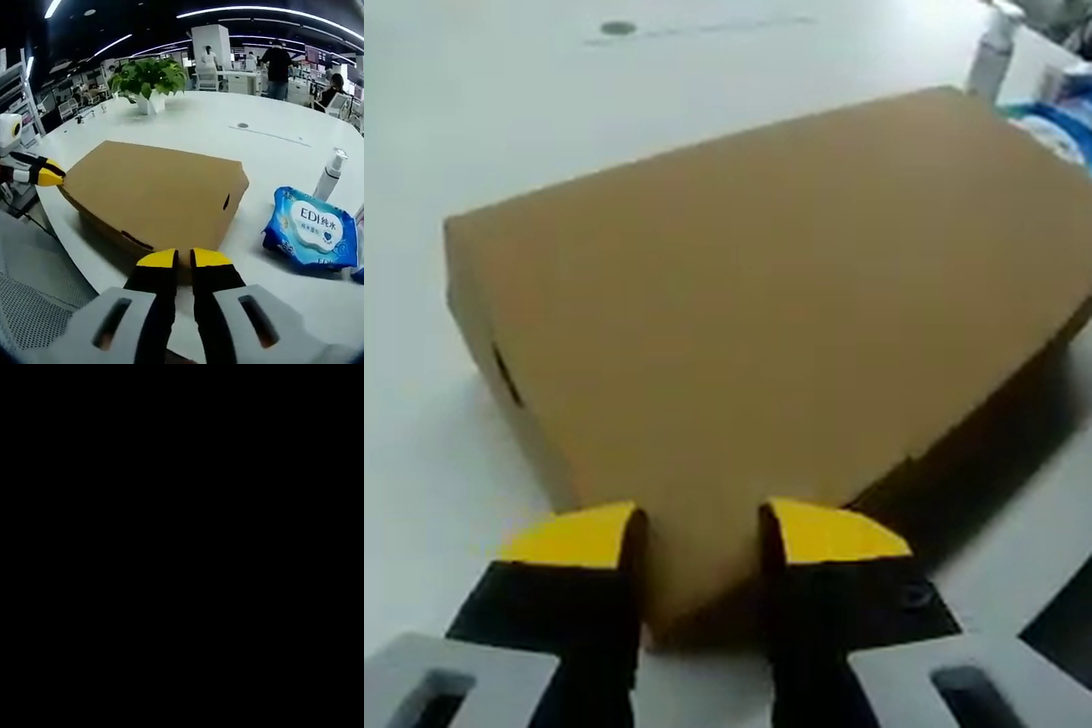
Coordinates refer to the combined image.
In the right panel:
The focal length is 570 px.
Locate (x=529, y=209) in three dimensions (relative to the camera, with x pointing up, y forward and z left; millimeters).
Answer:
(50, 177, 66)

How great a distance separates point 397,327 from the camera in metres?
0.264

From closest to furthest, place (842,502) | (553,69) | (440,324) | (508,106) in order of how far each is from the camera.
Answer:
(842,502) < (440,324) < (508,106) < (553,69)

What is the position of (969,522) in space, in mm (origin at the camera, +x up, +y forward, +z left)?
(-76, 239, -110)

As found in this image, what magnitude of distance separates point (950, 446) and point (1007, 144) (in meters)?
0.188

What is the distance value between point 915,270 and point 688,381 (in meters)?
0.091

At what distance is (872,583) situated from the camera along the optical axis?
0.291 ft

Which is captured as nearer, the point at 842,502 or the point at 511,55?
the point at 842,502

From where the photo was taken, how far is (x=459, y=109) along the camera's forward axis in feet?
1.291

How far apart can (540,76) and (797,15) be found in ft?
1.138

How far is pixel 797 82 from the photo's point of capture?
474 mm

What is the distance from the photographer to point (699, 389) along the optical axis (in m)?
0.146

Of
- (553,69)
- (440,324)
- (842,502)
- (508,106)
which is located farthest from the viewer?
(553,69)

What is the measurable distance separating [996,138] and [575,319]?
242 mm

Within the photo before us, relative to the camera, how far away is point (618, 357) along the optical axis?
148mm

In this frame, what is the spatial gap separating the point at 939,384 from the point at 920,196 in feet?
0.329

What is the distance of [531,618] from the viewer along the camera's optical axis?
0.079m

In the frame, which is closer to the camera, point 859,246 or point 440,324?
point 859,246

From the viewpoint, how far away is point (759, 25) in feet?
1.829

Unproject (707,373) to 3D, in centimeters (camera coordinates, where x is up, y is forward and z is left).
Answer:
(-0.3, 15.0, 0.5)

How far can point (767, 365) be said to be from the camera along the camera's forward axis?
154 millimetres

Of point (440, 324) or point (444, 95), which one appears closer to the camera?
point (440, 324)
